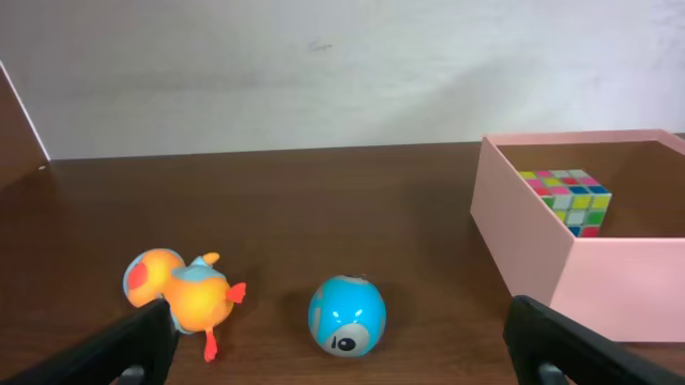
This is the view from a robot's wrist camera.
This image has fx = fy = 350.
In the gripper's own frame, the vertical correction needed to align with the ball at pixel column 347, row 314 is 11 cm down.
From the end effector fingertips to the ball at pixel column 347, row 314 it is 15 cm.
